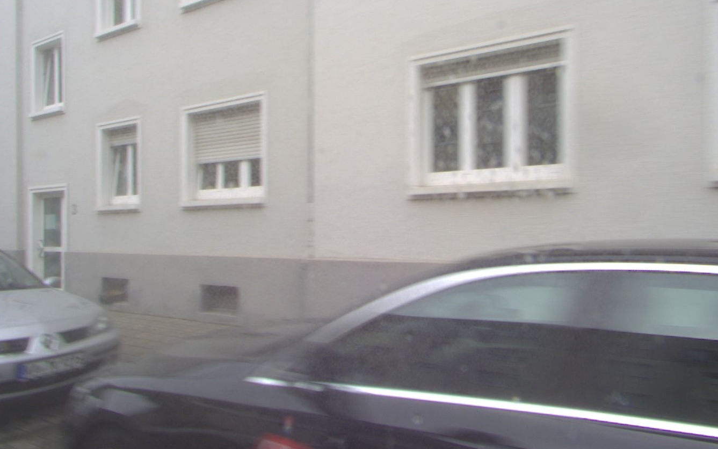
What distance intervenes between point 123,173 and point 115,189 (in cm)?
37

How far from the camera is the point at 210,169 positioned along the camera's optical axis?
355 inches

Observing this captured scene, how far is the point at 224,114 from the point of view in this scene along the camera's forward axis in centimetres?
841

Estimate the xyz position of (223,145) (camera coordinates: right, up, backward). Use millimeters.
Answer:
(-2148, 1197, -8426)

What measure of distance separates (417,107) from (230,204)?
335 centimetres

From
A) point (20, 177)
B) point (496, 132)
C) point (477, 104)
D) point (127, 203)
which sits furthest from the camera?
point (496, 132)

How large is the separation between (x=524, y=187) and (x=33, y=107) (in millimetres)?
10867

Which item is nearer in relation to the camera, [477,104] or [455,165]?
[477,104]

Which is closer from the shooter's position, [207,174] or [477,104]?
[477,104]

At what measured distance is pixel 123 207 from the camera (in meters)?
9.42

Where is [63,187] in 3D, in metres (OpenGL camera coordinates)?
(-6.04, 0.72, -10.88)

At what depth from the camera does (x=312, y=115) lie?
708cm

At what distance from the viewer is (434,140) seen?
6.28 metres

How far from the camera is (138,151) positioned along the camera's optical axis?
9814 millimetres

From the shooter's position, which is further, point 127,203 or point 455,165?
point 455,165

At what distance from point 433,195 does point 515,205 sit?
0.92 m

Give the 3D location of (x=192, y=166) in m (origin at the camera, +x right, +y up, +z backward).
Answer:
(-2.73, 0.91, -8.72)

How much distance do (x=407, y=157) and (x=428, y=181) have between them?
1.21 feet

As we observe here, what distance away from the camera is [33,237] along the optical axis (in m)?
11.5

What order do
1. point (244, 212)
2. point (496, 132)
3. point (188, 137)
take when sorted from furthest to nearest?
point (496, 132) > point (188, 137) > point (244, 212)

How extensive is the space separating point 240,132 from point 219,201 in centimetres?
108

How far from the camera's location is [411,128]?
619 centimetres

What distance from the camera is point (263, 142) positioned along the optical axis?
25.4ft
